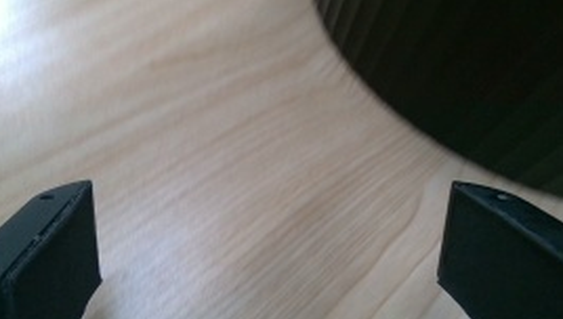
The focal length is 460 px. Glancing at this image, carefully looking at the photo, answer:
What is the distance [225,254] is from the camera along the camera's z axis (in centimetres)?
12.5

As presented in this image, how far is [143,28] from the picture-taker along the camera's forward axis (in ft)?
0.549

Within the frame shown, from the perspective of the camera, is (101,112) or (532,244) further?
(101,112)

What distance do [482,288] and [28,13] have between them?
166 mm

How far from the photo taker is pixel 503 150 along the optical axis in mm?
155

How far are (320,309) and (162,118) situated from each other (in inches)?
3.00

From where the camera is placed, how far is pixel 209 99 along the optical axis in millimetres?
155

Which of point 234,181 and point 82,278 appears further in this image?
point 234,181

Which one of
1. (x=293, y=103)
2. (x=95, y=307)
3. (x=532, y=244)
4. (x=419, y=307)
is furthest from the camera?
(x=293, y=103)

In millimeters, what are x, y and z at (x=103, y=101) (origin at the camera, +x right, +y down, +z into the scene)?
(-58, -19, 144)

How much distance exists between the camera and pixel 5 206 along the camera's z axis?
116 millimetres

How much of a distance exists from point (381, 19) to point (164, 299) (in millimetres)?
113

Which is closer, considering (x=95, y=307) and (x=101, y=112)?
(x=95, y=307)

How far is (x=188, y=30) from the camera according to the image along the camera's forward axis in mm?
171

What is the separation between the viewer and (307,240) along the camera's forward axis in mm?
134

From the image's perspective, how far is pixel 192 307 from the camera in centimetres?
11.4

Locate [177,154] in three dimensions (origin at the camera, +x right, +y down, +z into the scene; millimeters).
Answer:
(-33, -2, 139)

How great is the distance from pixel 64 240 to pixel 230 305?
0.053m

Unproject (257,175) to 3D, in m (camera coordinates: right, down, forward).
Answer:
(-0.008, 0.005, 0.142)

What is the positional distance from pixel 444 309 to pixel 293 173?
5.8 centimetres

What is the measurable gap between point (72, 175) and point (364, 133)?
9.7 centimetres

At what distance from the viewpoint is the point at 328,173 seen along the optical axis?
0.149m

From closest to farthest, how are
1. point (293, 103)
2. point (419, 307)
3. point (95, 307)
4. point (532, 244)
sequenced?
point (532, 244) → point (95, 307) → point (419, 307) → point (293, 103)
